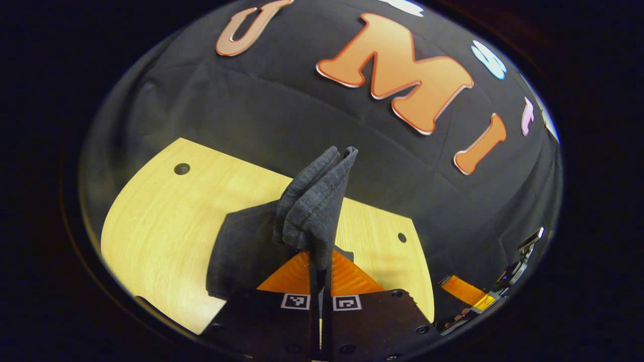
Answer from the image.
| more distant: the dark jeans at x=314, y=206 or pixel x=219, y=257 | Pixel x=219, y=257. |
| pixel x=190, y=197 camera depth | 32.6 cm. |
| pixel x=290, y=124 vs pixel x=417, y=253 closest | Pixel x=290, y=124. |
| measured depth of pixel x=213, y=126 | 46.1 cm. |
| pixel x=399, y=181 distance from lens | 49.0 cm. |
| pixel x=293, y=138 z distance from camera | 43.9 cm. |
